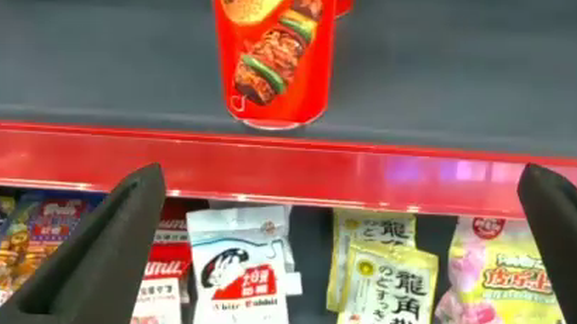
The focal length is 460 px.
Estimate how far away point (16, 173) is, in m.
0.280
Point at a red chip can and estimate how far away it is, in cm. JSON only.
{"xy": [275, 27], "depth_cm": 22.2}
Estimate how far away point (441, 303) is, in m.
0.645
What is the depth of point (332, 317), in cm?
65.0
